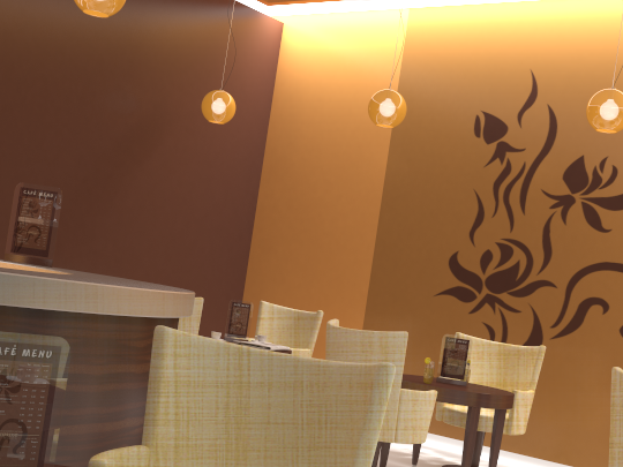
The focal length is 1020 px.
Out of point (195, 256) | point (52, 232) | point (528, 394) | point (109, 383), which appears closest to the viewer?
point (109, 383)

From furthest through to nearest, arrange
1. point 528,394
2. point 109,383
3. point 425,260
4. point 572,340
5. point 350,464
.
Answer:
point 425,260
point 572,340
point 528,394
point 109,383
point 350,464

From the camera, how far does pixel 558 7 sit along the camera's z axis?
8523 mm

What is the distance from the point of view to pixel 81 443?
349 cm

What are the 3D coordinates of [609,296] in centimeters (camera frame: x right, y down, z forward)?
(233, 50, 789)

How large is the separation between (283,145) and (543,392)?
12.1 feet

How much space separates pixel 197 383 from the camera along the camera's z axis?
3.00m

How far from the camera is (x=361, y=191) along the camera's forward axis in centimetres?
954

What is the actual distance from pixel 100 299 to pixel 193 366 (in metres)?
0.58

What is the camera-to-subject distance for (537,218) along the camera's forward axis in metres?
8.38

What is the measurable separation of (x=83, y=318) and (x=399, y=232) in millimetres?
5980

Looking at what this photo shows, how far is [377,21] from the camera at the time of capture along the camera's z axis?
9.69 metres

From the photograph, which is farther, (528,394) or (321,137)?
(321,137)

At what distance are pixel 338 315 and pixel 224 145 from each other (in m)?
1.98

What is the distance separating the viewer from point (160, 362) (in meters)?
2.94

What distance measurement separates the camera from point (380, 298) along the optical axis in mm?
9249

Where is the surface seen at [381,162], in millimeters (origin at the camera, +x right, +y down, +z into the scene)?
(646, -657, 9447)

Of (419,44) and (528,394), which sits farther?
(419,44)

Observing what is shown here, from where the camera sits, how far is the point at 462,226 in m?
8.82

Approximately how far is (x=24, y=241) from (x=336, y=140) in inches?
191

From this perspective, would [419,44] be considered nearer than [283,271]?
Yes

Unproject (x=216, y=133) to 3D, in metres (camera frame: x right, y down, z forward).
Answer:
(-0.90, -0.95, 9.81)

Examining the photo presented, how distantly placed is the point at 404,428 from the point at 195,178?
4288mm
